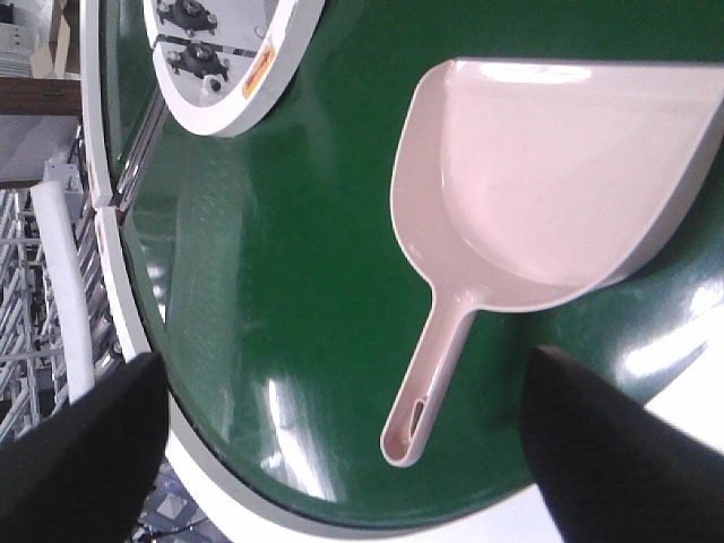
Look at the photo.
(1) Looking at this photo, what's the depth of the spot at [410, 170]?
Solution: Approximately 17.9in.
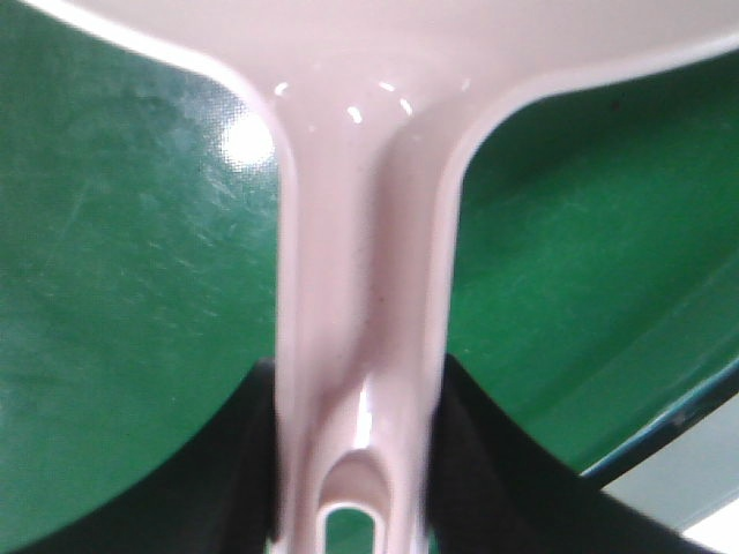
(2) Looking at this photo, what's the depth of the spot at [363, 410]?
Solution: Approximately 4.5in.
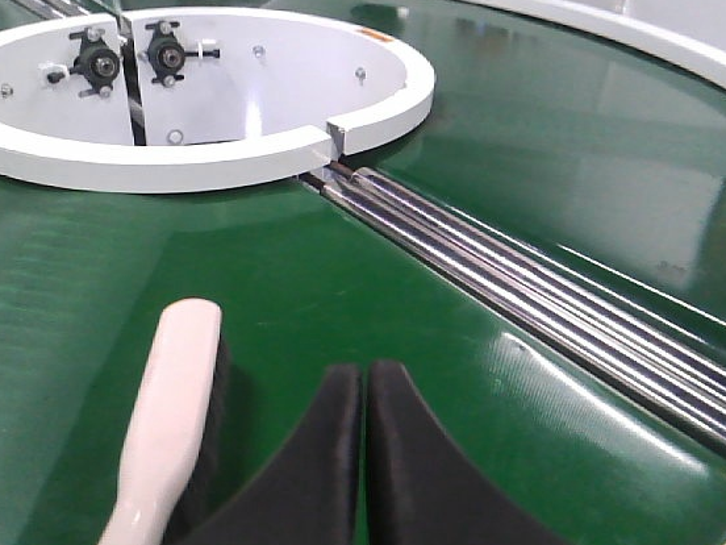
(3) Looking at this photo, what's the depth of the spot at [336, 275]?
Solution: Approximately 21.4in.
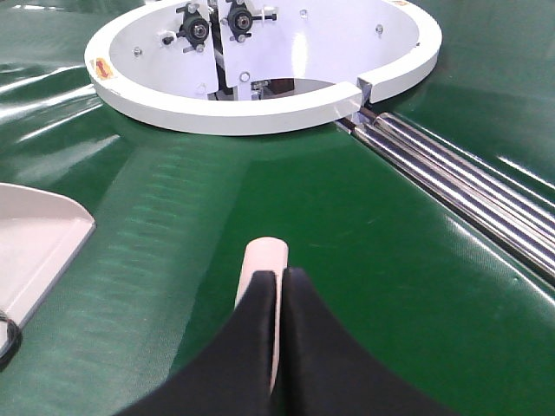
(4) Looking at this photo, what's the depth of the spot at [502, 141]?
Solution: Approximately 22.9in.
